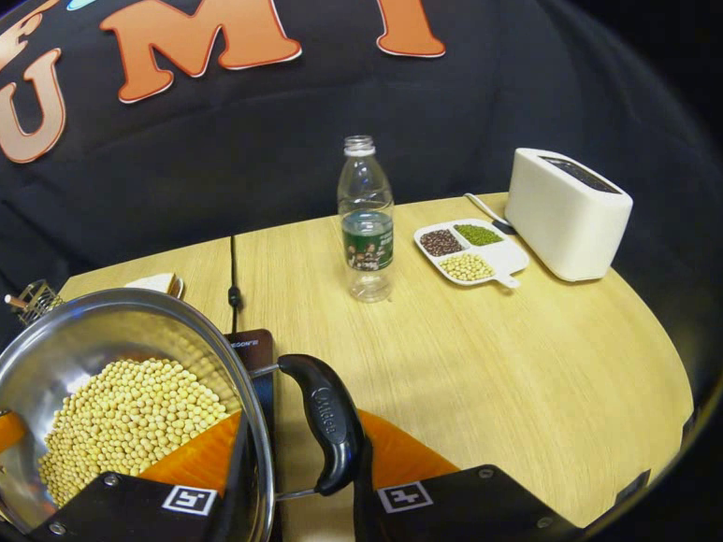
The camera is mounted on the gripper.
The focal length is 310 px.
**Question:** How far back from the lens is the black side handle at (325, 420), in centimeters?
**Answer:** 11.0 centimeters, roughly.

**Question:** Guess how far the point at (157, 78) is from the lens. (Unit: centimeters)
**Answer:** About 33.7 centimeters from the camera.

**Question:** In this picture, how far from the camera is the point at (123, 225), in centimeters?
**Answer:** The point at (123, 225) sits about 49.4 centimeters away.

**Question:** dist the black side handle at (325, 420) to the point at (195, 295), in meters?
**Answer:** approx 0.377 meters

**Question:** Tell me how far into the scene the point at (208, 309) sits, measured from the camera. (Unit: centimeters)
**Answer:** It's roughly 37.6 centimeters from the lens.

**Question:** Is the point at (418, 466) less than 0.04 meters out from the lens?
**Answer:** no

